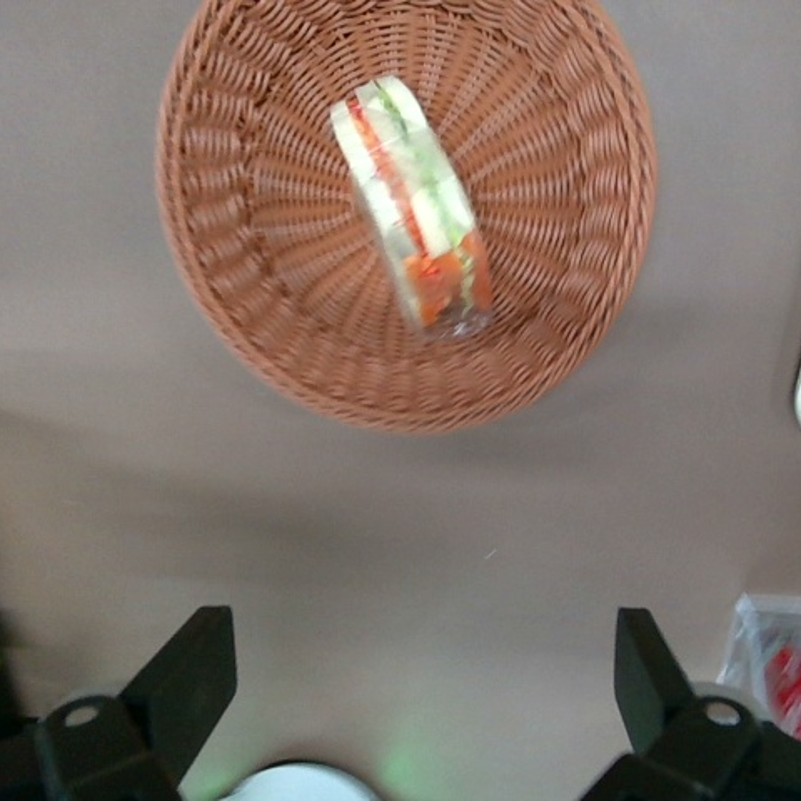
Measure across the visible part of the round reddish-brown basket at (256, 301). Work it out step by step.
True size ≈ 29.2 cm
Edge pixels: (162, 215), (651, 215)
Size in pixels = 651 − 162 = 489 px
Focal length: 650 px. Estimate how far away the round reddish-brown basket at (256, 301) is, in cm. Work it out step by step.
Depth = focal length × true size / size in pixels = 650 × 29.2 / 489 = 38.8 cm
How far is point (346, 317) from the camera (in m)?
0.448
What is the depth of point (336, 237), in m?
0.427
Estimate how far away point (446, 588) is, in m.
0.540
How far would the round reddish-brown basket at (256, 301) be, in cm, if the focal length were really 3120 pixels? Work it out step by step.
Depth = focal length × true size / size in pixels = 3120 × 29.2 / 489 = 186.3 cm
